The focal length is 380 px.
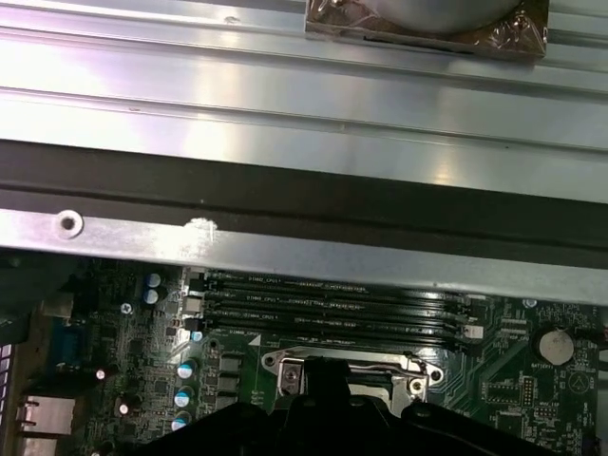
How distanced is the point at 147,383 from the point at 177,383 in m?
0.017

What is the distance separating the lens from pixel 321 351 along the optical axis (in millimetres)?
212

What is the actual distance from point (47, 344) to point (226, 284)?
0.319 feet

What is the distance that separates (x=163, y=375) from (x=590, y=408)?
0.812 ft

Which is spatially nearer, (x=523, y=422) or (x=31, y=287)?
(x=31, y=287)

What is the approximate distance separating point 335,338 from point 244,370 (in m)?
0.055

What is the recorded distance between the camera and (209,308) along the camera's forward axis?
0.206m

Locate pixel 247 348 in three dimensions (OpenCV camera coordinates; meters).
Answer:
(-0.032, 0.065, 0.213)

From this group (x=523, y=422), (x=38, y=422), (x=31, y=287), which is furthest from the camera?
(x=523, y=422)

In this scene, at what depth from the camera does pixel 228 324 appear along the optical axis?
0.212m

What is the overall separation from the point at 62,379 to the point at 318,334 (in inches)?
5.46

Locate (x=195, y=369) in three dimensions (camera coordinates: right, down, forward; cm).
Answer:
(-6.1, 7.6, 20.9)

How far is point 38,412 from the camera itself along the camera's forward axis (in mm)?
178

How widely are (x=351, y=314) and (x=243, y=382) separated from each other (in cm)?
7.2

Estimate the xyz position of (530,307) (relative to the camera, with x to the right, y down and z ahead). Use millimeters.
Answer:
(133, 44, 219)

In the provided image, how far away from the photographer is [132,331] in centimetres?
21.2

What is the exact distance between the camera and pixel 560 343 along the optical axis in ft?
0.698

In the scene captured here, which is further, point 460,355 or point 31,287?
point 460,355

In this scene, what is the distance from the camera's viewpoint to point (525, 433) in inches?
8.48

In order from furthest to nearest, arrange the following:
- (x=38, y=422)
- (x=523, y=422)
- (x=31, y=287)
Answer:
1. (x=523, y=422)
2. (x=38, y=422)
3. (x=31, y=287)

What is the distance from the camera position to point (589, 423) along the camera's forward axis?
21.7 cm

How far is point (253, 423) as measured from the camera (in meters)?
0.102

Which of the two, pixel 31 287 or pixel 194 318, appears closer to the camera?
pixel 31 287
